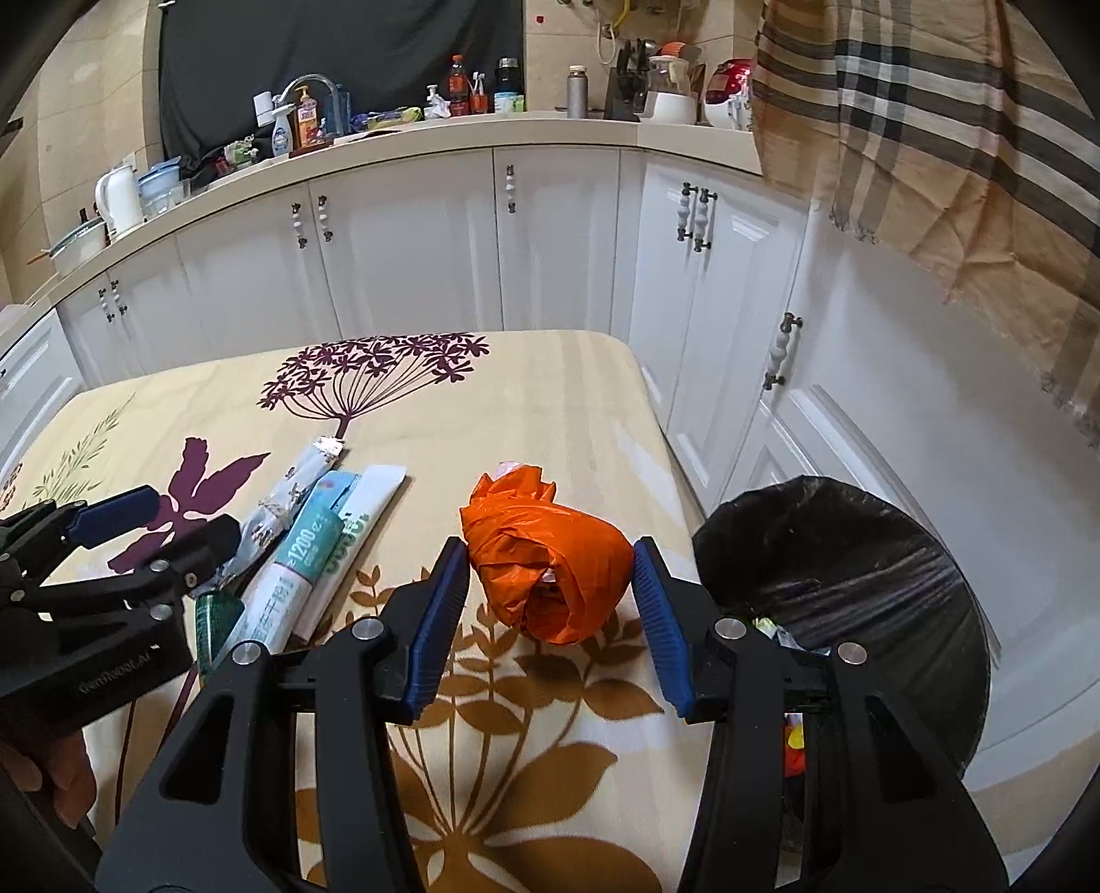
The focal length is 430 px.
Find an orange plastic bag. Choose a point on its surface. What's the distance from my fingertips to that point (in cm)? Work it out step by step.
Where the fingertips would meet: at (556, 559), depth ≈ 12.9 cm
Orange plastic bag: at (517, 534), depth ≈ 10.4 cm
Forward = object depth − fingertip depth = 10.4 − 12.9 = -2.5 cm
Right of the fingertips ≈ -1.0 cm
Down from the fingertips ≈ -1.4 cm
Distance = √(forward² + right² + down²) = √((-2.5)² + (-1.0)² + (-1.4)²) = 3.0 cm
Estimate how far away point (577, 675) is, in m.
0.127
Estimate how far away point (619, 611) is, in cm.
14.3
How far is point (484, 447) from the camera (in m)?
0.210
